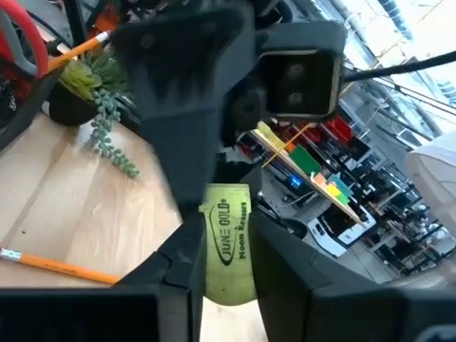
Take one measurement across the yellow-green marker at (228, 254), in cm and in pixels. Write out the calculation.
Physical size ≈ 4.0 cm
Endpoints: (224, 184), (231, 305)
Size in pixels = √((231 − 224)² + (305 − 184)²) = 121 px
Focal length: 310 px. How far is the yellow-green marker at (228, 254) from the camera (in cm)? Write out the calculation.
Distance from the camera = focal length × physical size ÷ size in pixels = 310 × 4.0 ÷ 121 = 10.2 cm
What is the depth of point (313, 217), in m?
4.090
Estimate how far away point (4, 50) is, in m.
0.233
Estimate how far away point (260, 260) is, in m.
0.085
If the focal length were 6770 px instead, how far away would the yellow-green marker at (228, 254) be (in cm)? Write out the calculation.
Distance from the camera = focal length × physical size ÷ size in pixels = 6770 × 4.0 ÷ 121 = 223.8 cm
